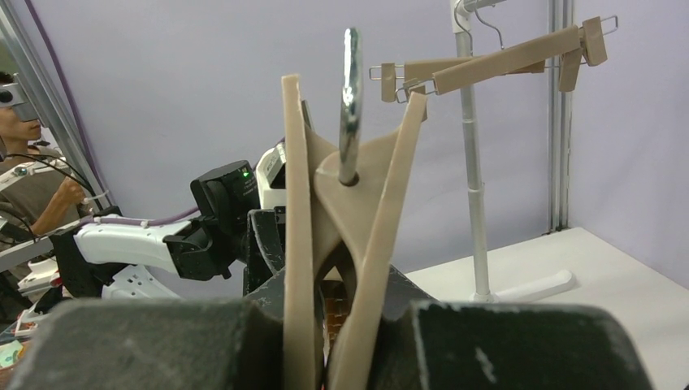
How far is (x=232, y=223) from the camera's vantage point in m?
0.381

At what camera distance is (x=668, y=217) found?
0.619 m

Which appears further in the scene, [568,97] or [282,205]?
[568,97]

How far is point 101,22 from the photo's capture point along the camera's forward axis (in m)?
0.651

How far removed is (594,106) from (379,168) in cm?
82.8

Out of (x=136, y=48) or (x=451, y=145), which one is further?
(x=451, y=145)

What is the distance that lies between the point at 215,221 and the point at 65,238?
0.271 meters

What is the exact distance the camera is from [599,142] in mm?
728

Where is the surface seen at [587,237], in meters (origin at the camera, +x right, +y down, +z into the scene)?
(0.563, 0.095, 0.802)

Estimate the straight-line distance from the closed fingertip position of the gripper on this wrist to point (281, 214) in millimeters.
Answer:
176

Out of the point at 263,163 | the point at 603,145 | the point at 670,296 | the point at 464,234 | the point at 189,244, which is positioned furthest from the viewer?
the point at 464,234

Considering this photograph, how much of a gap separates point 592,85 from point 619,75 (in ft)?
0.213

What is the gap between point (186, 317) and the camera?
33mm

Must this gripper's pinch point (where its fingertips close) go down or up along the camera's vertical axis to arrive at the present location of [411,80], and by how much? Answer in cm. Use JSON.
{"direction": "up", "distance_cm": 18.4}

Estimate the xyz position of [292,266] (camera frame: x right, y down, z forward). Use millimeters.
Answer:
(-11, 15, 74)

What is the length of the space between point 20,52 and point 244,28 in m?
0.398

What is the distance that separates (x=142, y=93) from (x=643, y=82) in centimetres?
92.8

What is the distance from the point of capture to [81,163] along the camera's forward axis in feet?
2.324

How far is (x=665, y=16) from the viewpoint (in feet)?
1.796

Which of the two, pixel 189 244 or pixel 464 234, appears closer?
pixel 189 244

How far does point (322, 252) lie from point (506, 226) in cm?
92.7

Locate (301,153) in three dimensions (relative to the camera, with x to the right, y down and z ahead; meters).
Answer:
(-0.011, -0.011, 0.090)

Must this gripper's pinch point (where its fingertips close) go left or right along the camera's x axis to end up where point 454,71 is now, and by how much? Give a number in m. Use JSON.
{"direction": "right", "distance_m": 0.143}

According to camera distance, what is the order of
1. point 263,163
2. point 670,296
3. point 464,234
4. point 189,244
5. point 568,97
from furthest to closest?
1. point 464,234
2. point 568,97
3. point 670,296
4. point 189,244
5. point 263,163

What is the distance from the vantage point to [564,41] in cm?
43.3

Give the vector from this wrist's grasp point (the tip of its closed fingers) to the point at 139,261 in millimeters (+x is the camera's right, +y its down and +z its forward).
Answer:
(-270, 70, 317)

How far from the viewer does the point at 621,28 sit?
619mm
